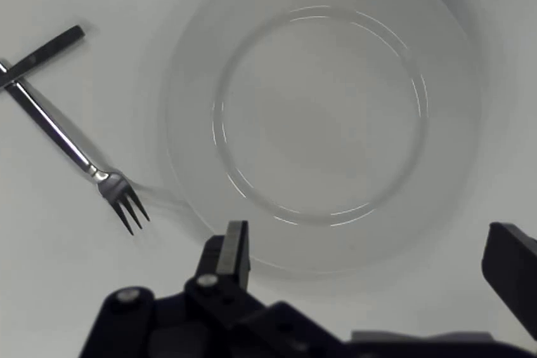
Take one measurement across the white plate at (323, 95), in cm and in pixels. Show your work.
Real size ~ 25.3 cm
Edge pixels: (167, 114), (479, 114)
Size in pixels = 479 - 167 = 312 px
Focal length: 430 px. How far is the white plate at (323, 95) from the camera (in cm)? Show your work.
Depth = focal length * real size / size in pixels = 430 * 25.3 / 312 = 34.9 cm
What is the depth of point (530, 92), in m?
0.370
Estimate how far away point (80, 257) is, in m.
0.385
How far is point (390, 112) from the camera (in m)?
0.363
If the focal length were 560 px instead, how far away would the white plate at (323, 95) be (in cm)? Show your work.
Depth = focal length * real size / size in pixels = 560 * 25.3 / 312 = 45.4 cm
